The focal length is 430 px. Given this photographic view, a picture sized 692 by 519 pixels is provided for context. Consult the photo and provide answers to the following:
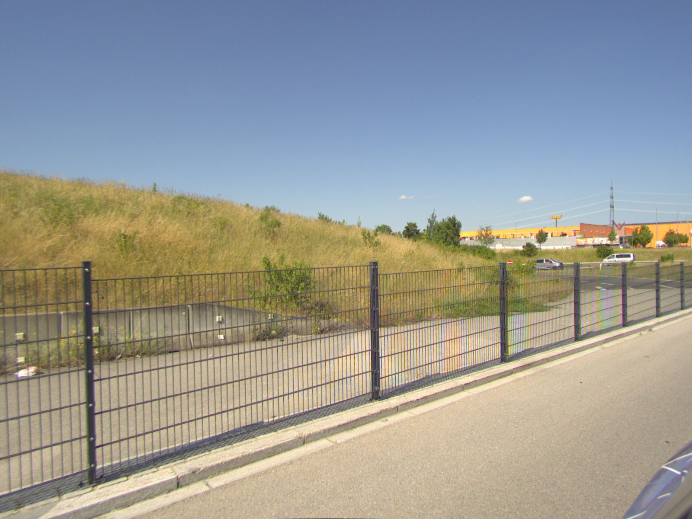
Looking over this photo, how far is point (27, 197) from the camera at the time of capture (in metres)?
15.3

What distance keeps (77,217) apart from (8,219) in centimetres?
389

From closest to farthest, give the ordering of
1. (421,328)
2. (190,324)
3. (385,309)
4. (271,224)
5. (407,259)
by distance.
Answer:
(190,324)
(421,328)
(385,309)
(271,224)
(407,259)

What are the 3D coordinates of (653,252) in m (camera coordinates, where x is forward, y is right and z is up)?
(77.20, 53.85, 1.25)

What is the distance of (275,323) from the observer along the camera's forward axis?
8.99 metres

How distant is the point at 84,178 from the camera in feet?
65.6

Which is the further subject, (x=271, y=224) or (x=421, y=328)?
(x=271, y=224)

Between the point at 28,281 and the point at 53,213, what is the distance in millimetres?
3955

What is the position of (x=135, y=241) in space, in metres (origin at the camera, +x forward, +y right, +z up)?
(13.99, -6.98, 0.57)

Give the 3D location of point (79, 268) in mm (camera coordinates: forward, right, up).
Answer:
(10695, -6783, -214)

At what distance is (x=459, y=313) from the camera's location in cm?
1313

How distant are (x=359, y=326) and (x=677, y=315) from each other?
7894 mm

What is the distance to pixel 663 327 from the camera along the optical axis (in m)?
9.48

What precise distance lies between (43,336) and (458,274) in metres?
17.8

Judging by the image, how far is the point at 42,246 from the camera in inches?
449

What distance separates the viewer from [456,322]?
11.2 metres

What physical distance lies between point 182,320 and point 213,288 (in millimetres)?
4483

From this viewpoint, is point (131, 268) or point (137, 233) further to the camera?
point (137, 233)

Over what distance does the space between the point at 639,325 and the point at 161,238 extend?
522 inches

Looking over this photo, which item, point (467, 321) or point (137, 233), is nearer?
point (467, 321)

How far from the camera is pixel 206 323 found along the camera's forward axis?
8065 mm

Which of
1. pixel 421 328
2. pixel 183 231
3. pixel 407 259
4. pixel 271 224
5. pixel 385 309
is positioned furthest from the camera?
pixel 407 259

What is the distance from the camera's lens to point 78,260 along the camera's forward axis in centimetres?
1105
